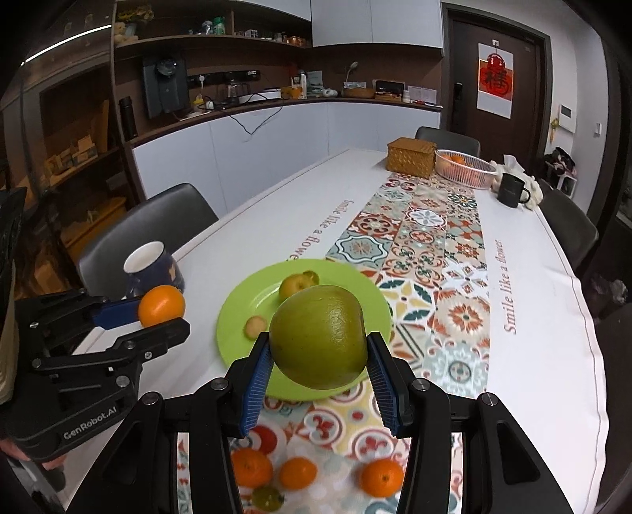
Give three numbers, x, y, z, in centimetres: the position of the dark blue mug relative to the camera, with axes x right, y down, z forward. (-23.9, -0.8, 28.5)
